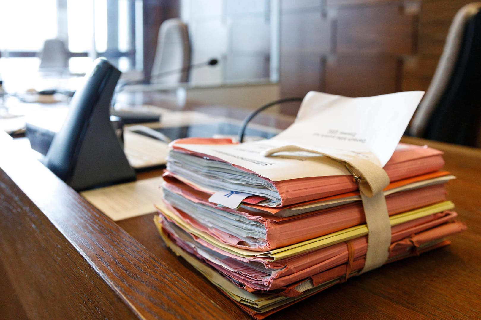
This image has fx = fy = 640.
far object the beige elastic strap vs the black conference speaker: black conference speaker
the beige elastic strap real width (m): 0.03
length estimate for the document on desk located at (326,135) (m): 0.27
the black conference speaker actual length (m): 0.19
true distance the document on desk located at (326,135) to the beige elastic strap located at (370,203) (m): 0.12
